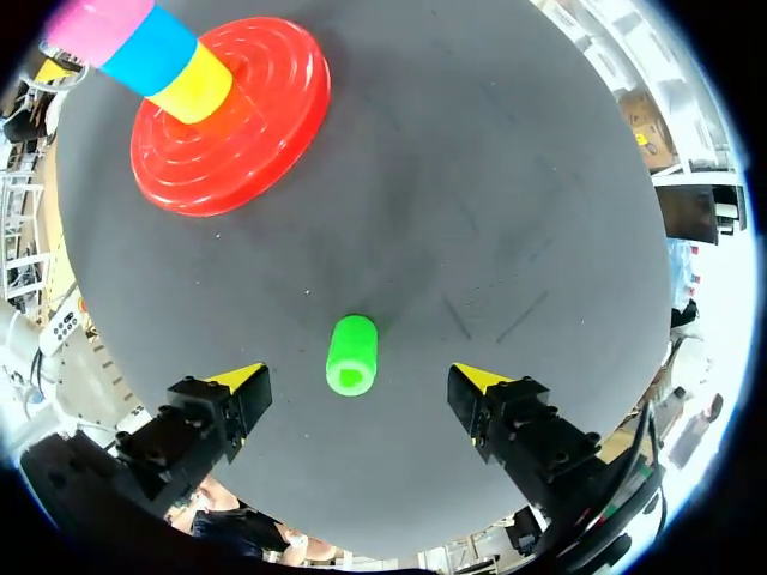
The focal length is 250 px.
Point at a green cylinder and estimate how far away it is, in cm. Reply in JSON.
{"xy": [350, 356], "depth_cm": 11.7}
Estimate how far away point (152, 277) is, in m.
0.160
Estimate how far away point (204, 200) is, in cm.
12.8
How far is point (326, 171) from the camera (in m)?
0.146
